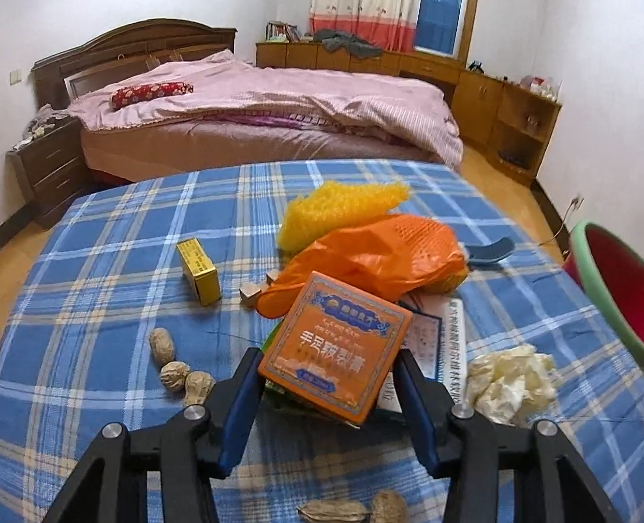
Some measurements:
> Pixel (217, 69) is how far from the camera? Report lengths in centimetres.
The depth is 182.5 centimetres.
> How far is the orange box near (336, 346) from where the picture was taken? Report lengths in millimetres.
103 millimetres.
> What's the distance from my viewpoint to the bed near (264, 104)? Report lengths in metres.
Its depth is about 0.875 metres.
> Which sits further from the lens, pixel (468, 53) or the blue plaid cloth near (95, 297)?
I think pixel (468, 53).
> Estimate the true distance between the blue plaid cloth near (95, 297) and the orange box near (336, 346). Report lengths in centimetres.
I get 20.1 centimetres.
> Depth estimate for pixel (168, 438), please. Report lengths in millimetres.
61 millimetres from the camera.
